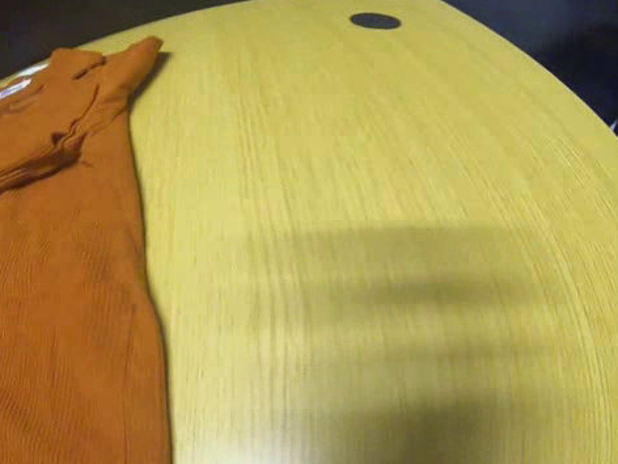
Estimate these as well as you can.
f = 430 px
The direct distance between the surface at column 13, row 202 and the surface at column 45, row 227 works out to 0.06 metres.
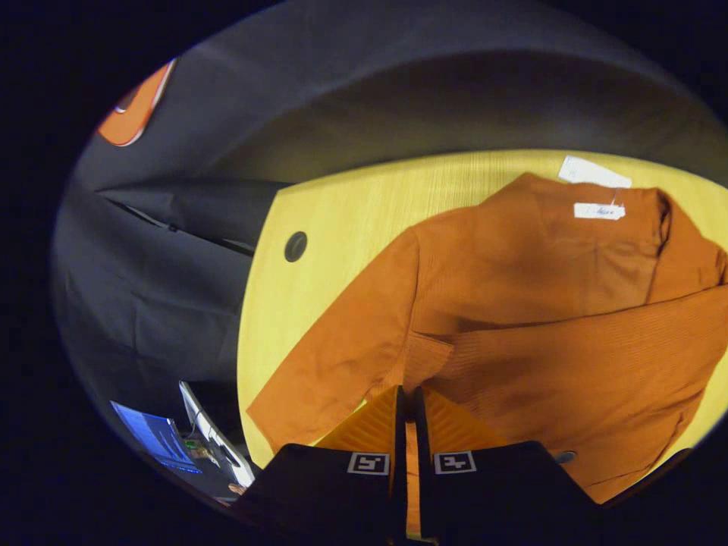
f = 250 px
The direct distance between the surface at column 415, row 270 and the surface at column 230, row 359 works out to 0.96 metres.
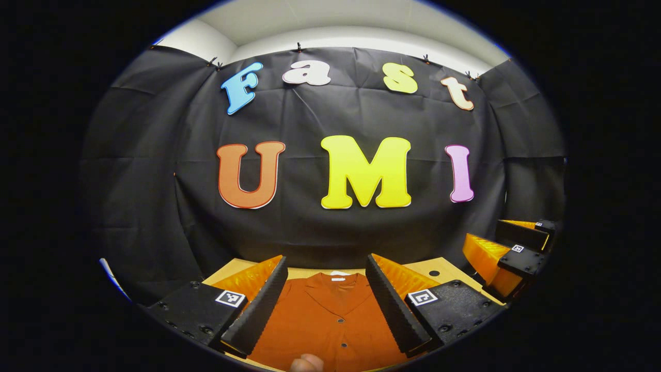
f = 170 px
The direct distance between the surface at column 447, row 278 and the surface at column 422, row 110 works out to 0.87 metres.
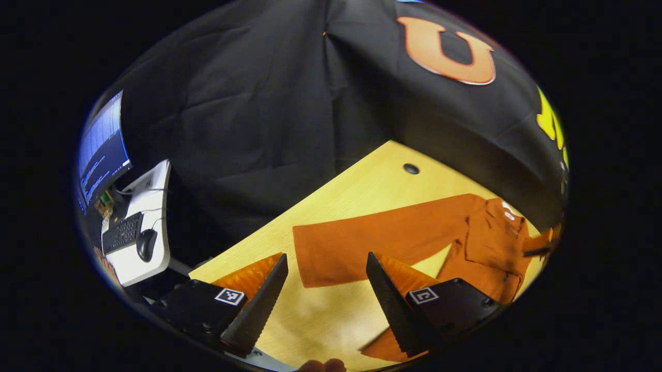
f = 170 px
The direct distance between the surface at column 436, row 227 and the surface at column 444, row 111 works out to 0.37 metres.
